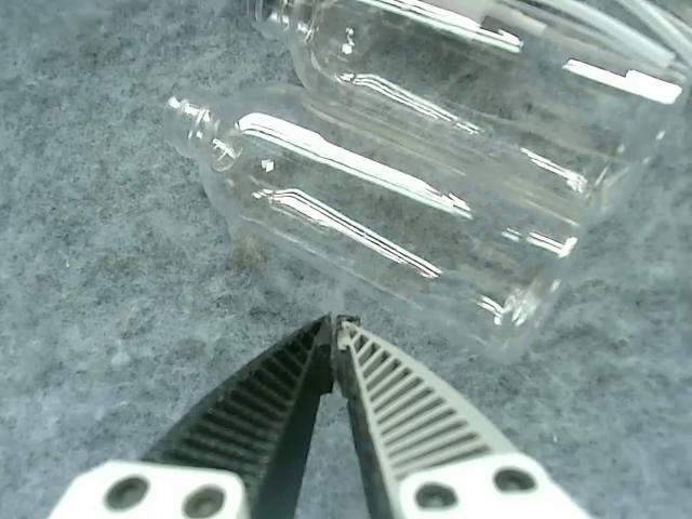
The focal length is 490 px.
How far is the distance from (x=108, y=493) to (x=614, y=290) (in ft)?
0.415

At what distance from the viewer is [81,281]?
15.9 centimetres

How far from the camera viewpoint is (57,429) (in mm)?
152

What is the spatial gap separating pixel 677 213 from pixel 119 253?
0.543ft

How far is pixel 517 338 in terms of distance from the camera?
5.31 inches

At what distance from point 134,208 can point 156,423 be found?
6.8 cm

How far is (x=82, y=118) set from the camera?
16.8 cm

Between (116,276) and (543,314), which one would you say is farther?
(116,276)

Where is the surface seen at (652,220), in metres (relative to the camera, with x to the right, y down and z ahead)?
(0.084, -0.010, 0.134)

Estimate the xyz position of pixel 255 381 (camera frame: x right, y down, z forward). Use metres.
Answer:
(-0.019, 0.026, 0.103)

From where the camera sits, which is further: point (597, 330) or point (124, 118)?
point (124, 118)

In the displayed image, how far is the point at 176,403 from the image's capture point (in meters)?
0.147

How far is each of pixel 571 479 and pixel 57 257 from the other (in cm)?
16.7

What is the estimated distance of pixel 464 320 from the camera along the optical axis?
138 mm

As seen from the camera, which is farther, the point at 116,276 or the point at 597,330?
the point at 116,276

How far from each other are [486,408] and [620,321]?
4.3 cm

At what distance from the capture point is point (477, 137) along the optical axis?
0.478 feet

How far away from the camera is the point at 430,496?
73 mm

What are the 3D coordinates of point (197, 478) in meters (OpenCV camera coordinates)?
(-0.022, 0.033, 0.073)

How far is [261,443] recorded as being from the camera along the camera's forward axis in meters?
0.086

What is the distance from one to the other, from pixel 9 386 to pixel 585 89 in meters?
0.200
